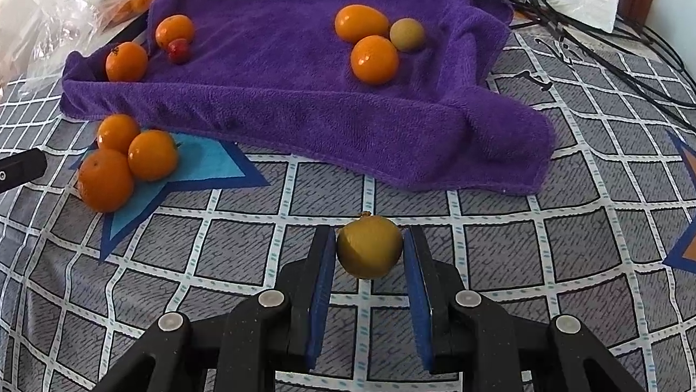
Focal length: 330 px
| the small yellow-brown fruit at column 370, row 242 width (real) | 2.4 cm |
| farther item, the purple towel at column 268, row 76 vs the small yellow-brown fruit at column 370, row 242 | the purple towel |
